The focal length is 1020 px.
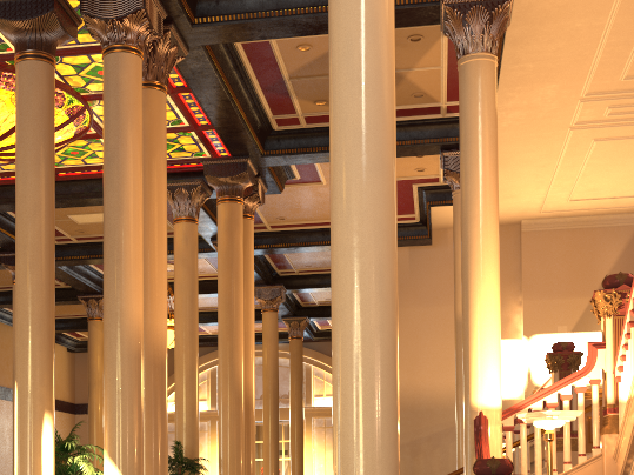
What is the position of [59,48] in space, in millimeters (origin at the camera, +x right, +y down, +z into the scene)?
(-2791, -1964, 11528)

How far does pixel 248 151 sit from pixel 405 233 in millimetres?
5642

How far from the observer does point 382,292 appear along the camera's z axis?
210 inches

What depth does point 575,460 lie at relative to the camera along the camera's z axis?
1307 cm

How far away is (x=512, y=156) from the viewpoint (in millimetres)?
15921

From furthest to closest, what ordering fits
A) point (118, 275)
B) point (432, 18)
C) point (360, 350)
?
point (432, 18) > point (118, 275) > point (360, 350)

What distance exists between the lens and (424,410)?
19.1 m

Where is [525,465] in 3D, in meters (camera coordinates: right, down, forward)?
(1.94, 2.06, 9.20)

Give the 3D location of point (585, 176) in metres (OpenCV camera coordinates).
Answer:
(4.24, -0.91, 16.99)

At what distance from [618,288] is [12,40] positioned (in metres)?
5.95

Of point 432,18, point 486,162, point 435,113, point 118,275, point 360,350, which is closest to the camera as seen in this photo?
point 360,350

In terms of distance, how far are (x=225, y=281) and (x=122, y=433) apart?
17.4 ft

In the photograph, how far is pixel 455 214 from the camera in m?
14.2

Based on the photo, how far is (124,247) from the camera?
9.15m

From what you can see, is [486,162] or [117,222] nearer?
[117,222]

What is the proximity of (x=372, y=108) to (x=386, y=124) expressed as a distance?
11 centimetres

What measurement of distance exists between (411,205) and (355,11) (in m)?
12.3

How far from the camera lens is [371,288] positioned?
17.4ft

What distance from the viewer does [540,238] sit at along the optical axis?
1935 cm

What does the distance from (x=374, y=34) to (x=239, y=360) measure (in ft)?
28.2

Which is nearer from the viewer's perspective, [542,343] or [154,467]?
[154,467]

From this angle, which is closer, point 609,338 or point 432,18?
point 609,338

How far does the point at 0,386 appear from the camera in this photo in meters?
26.1
